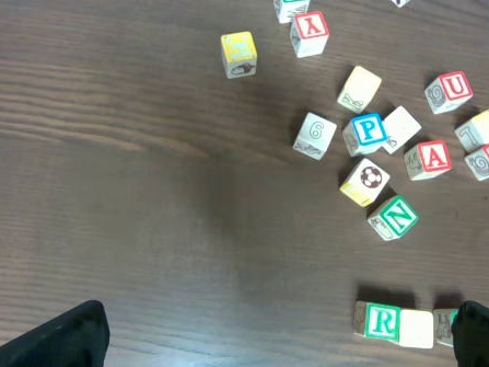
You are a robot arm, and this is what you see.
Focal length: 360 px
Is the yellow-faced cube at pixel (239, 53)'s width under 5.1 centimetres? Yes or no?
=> Yes
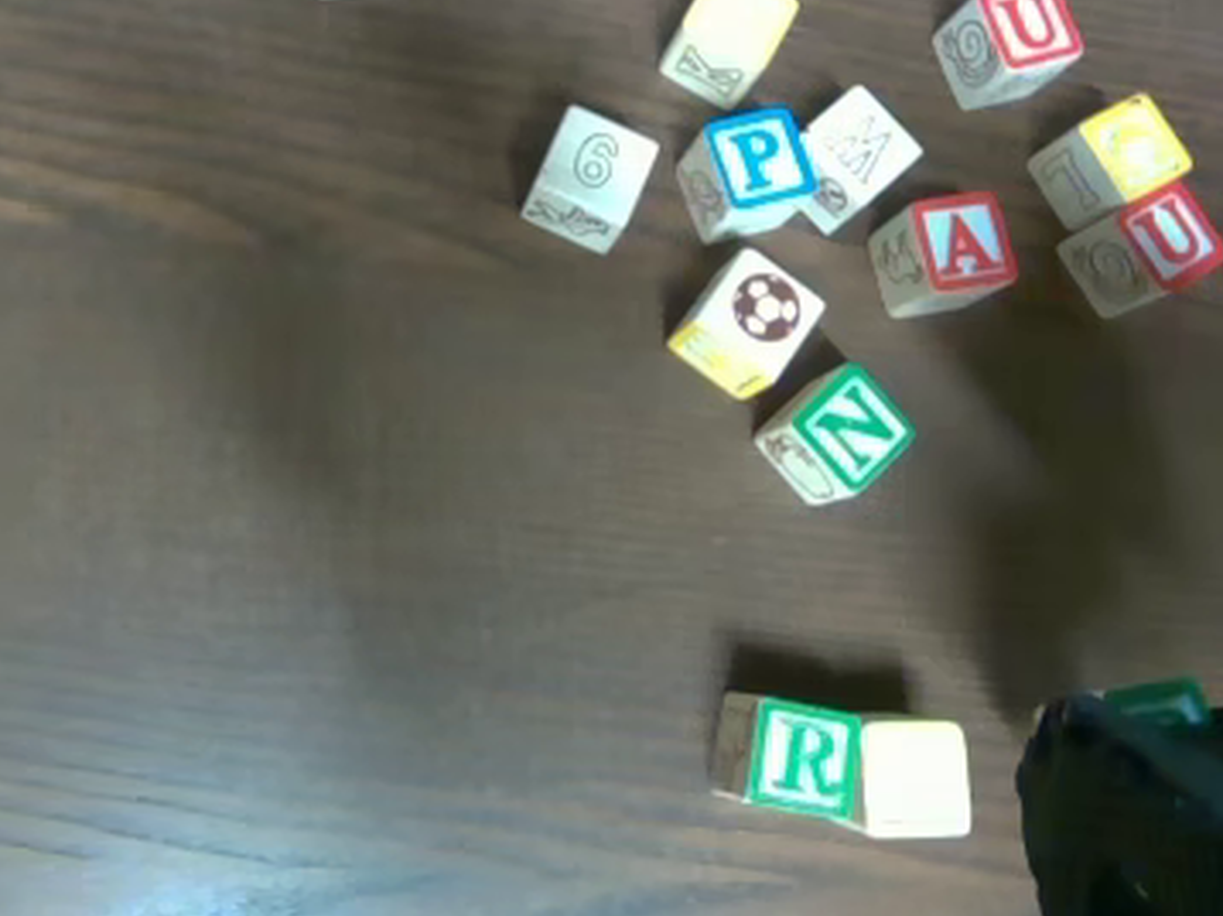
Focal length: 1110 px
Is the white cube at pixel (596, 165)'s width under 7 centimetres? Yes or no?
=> Yes
